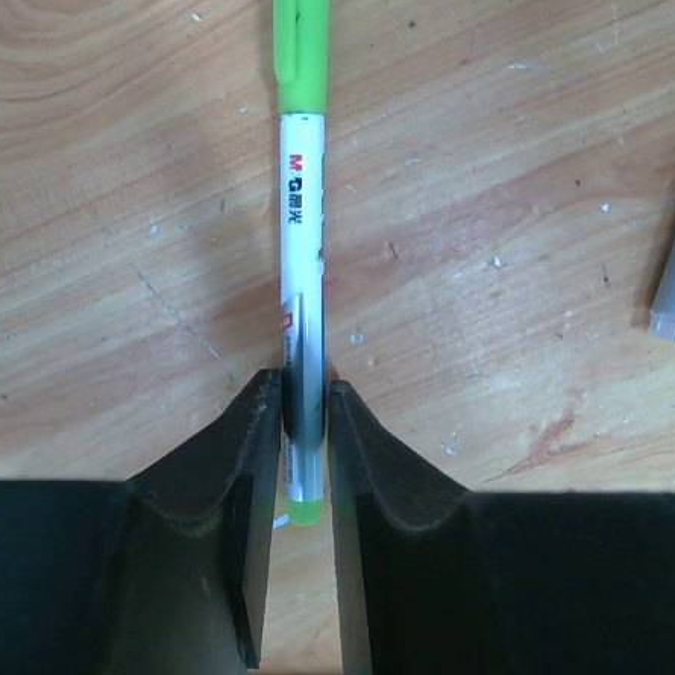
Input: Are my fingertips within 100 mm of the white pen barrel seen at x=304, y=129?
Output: Yes
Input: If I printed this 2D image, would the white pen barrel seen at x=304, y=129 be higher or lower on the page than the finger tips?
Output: Higher.
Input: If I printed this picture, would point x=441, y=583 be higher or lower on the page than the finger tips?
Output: Lower.
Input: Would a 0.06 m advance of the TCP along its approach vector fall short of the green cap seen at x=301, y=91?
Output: No
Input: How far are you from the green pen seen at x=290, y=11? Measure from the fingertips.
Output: 8.7 cm.
